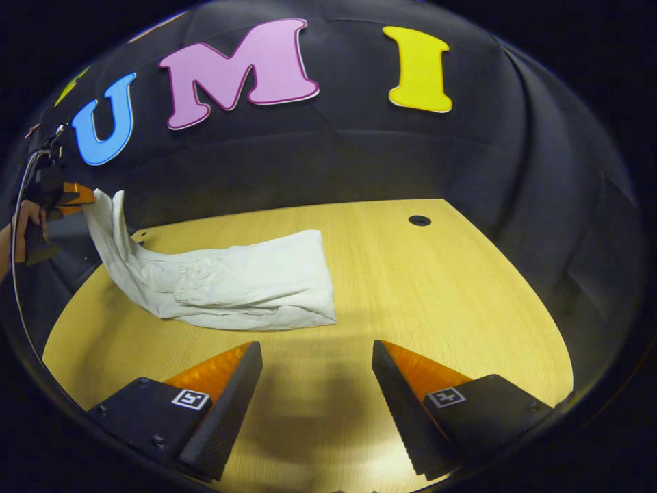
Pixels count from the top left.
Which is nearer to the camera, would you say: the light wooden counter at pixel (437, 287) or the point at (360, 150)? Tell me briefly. The light wooden counter at pixel (437, 287) is closer to the camera.
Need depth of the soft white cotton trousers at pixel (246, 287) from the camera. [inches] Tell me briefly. I'd estimate 12.0 inches.
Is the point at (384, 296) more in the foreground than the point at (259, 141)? yes
